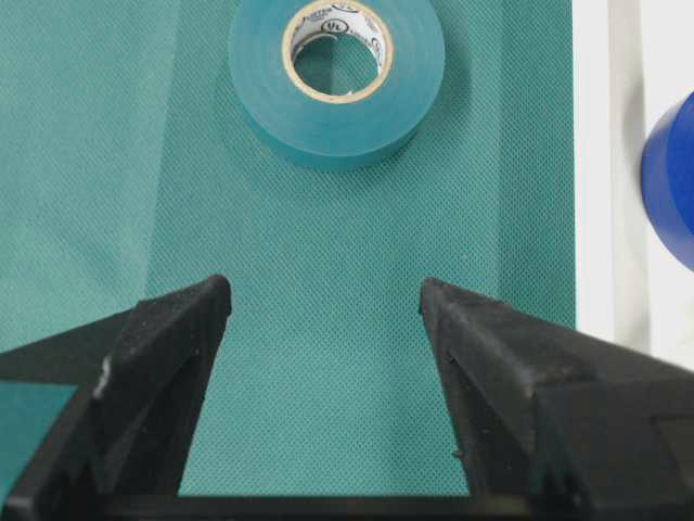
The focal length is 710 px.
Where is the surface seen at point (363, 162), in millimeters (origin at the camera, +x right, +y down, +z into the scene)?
(7, -37, 239)

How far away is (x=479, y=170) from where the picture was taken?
0.250m

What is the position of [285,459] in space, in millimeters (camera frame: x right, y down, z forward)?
(-19, 62, 231)

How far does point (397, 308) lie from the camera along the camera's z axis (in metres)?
0.241

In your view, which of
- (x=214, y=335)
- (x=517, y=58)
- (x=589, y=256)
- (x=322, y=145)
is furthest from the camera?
(x=517, y=58)

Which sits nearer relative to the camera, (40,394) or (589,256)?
(40,394)

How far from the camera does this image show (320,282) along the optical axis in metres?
0.241

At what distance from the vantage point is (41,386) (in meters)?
0.086

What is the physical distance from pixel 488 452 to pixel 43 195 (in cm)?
18.3

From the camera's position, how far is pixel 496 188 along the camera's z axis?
0.249 m

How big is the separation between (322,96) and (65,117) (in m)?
0.091

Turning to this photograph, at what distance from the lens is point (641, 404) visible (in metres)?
0.083

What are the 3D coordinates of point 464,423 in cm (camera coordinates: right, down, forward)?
(2.2, 2.8, 12.8)

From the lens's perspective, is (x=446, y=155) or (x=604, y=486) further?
(x=446, y=155)

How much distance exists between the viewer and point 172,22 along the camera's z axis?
25.2 cm

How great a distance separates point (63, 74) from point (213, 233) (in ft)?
0.256

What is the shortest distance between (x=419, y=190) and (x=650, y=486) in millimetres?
177

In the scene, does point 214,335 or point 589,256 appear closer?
point 214,335

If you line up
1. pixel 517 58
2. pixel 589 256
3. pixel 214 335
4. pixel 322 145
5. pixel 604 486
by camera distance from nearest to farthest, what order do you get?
1. pixel 604 486
2. pixel 214 335
3. pixel 589 256
4. pixel 322 145
5. pixel 517 58

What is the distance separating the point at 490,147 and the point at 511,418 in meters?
0.165

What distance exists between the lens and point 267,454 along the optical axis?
0.759 feet

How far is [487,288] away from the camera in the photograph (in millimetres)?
244
